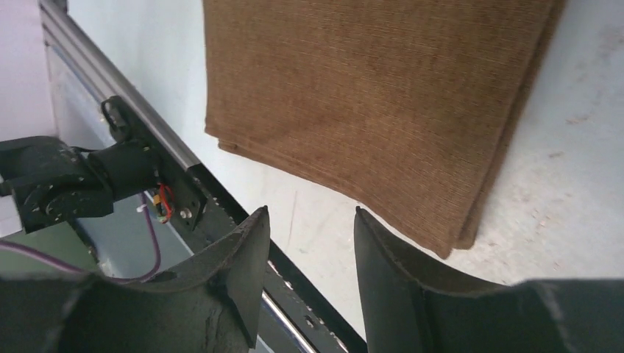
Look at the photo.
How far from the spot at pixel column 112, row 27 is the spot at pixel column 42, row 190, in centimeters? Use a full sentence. The spot at pixel column 42, row 190 and the spot at pixel column 112, row 27 sit about 20.4 cm from each other.
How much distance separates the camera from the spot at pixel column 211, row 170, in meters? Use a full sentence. From where the picture was taken, the spot at pixel column 211, row 170 is about 0.343 m away.
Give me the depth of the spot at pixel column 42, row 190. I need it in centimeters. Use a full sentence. The spot at pixel column 42, row 190 has a depth from the camera of 28.4 cm.
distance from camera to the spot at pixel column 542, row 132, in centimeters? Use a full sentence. The estimated depth of the spot at pixel column 542, row 132 from the camera is 15.5 cm.
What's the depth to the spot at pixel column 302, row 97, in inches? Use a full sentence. From the viewpoint of this photo, the spot at pixel column 302, row 97 is 9.1 in away.
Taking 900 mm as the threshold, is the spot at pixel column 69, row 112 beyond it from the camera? No.
